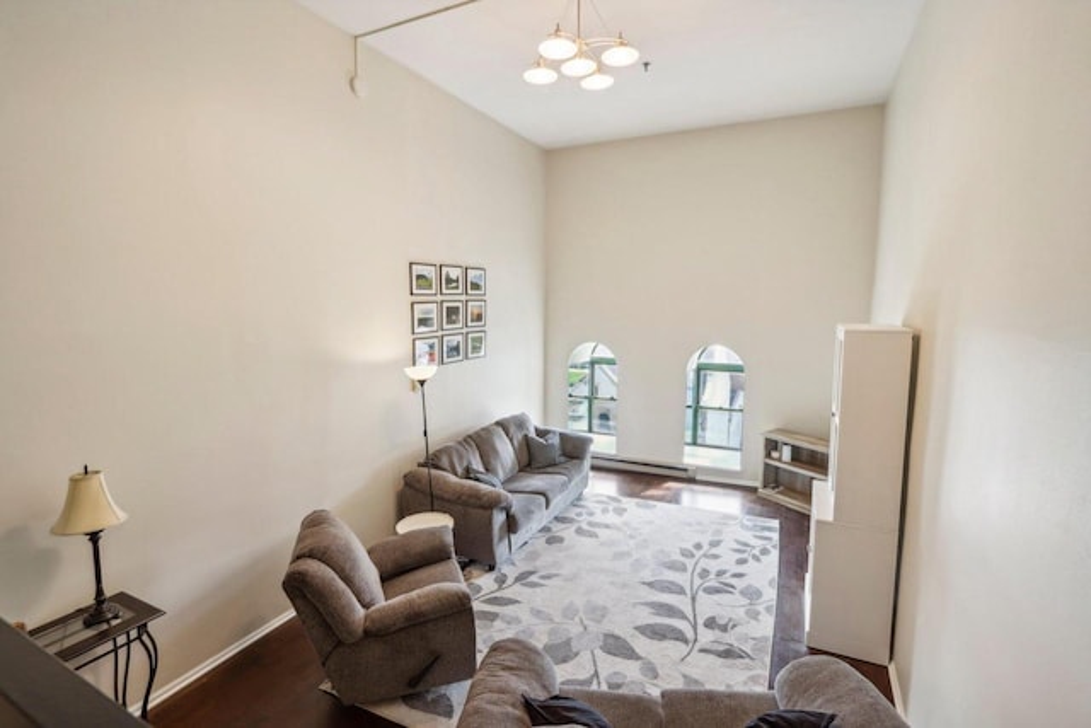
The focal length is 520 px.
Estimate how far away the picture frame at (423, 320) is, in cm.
486.1
